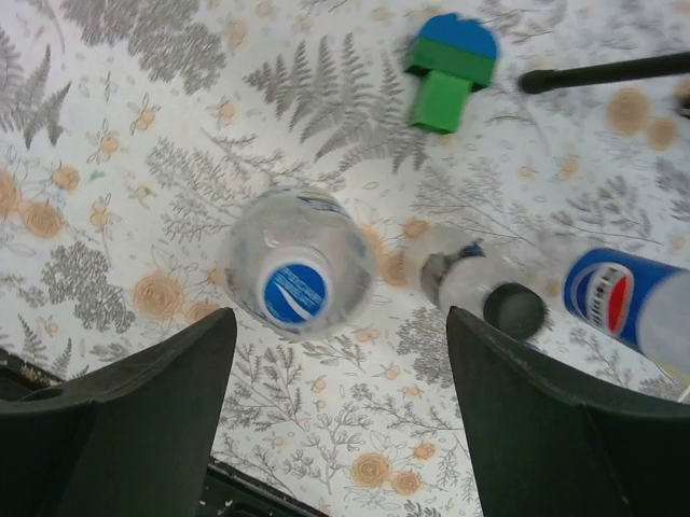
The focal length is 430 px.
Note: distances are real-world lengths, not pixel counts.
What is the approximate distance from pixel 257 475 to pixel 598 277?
0.343 metres

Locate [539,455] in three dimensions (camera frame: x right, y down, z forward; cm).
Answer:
(3.6, 3.6, 7.8)

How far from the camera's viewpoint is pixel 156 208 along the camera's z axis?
13.40 inches

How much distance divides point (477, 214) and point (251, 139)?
20.1 cm

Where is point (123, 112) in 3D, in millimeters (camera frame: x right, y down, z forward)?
(-170, -116, 322)

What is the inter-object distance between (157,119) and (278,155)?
9.6 cm

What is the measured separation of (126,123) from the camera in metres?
0.324

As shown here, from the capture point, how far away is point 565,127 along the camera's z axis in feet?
1.188

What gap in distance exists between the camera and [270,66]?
327 millimetres

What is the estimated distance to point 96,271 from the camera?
34.6 centimetres

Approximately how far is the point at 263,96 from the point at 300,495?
37.0cm

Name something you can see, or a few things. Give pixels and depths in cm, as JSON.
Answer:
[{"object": "green-and-blue toy block", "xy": [446, 70], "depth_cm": 31.1}, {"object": "blue cap", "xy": [297, 293], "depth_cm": 16.2}, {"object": "black cap", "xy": [514, 310], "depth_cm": 22.1}]

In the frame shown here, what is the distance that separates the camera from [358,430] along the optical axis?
404mm

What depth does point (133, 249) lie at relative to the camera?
34.5 cm

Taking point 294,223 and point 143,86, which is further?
point 143,86

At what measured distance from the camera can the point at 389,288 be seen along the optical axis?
0.376m

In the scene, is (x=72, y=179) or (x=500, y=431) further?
(x=72, y=179)

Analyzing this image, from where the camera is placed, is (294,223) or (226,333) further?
(294,223)
